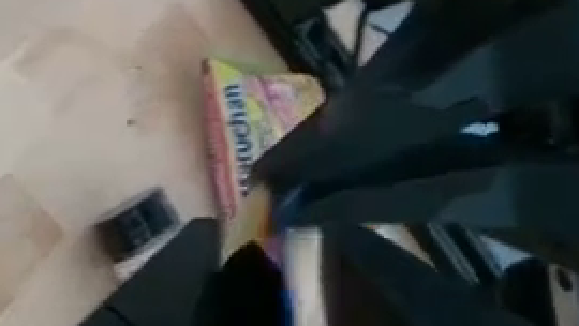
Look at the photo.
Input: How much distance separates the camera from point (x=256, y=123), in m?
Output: 0.481 metres.
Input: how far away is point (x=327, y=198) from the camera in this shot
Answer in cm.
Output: 15.7 centimetres.
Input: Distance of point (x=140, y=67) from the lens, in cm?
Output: 46.3 centimetres.
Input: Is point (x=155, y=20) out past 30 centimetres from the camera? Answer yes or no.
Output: Yes.
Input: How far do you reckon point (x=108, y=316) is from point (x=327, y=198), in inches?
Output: 3.5 inches.
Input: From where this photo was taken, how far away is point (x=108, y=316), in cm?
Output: 7.2 centimetres.
